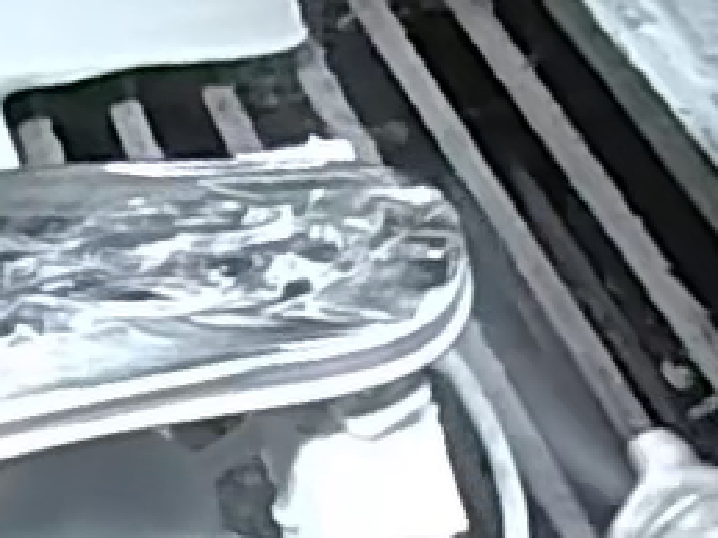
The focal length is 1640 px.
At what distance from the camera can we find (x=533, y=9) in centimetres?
120.2

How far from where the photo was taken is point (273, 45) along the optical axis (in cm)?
109.3

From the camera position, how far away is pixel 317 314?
439mm

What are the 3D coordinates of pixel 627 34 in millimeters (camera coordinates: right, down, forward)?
(146, -127, 899)

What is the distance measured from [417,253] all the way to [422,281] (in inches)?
0.45

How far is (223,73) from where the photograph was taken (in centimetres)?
113.3

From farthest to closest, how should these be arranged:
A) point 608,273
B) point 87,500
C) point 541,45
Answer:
point 541,45 > point 608,273 > point 87,500

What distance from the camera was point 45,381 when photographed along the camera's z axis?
42.6cm

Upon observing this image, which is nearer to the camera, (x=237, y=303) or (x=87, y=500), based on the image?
(x=237, y=303)

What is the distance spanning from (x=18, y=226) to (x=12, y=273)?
17mm

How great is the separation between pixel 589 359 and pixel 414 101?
9.57 inches

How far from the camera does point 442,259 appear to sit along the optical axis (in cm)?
45.5

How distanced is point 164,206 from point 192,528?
12.1 centimetres

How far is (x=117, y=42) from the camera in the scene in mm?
1059

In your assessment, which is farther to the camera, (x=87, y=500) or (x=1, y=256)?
(x=87, y=500)

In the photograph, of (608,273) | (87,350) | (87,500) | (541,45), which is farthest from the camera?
(541,45)

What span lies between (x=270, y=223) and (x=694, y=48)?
462mm

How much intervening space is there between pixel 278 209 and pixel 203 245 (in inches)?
1.00

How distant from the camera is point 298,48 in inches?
44.02

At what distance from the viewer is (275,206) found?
0.47 meters

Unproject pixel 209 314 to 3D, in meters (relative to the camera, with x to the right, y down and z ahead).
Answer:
(-0.040, 0.012, 0.440)

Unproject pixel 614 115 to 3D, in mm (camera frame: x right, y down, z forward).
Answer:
(170, -102, 1103)

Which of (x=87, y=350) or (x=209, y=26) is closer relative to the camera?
(x=87, y=350)
